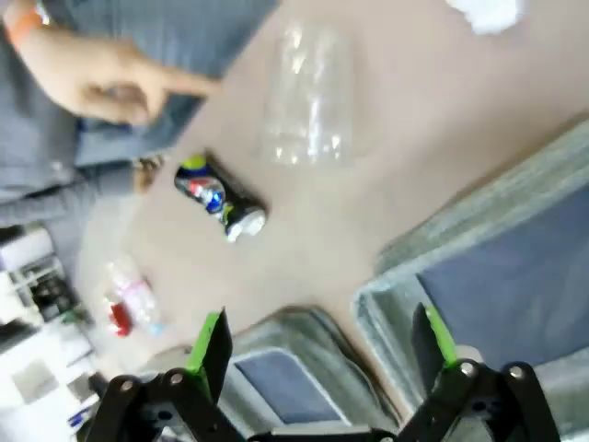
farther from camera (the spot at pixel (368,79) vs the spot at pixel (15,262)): the spot at pixel (15,262)
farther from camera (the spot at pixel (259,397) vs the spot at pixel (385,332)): the spot at pixel (259,397)
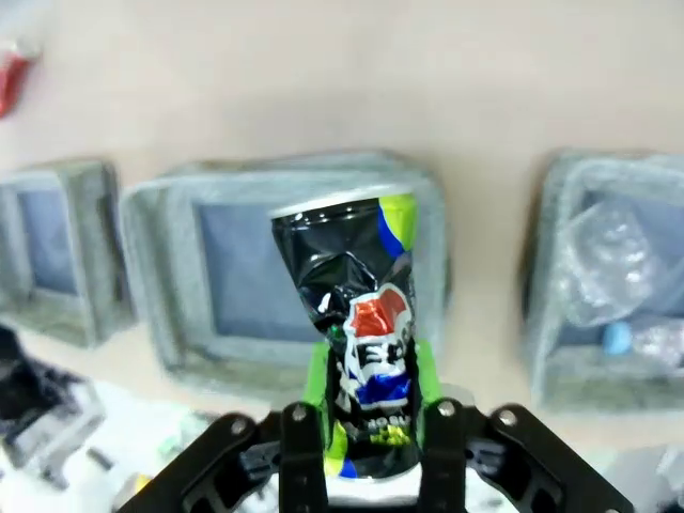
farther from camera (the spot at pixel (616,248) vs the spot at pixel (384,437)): the spot at pixel (616,248)
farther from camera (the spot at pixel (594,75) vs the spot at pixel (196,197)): the spot at pixel (196,197)
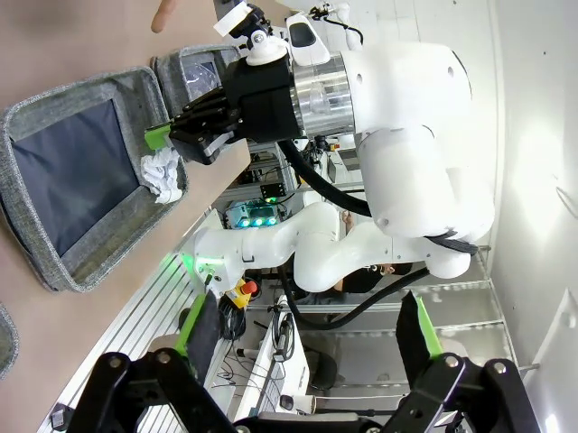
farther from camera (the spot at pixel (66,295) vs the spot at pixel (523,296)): the spot at pixel (523,296)
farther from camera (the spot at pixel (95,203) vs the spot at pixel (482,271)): the spot at pixel (482,271)
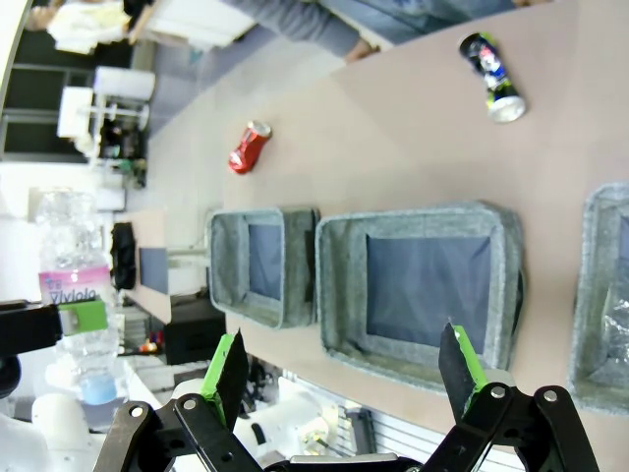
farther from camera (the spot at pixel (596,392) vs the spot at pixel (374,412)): the spot at pixel (374,412)
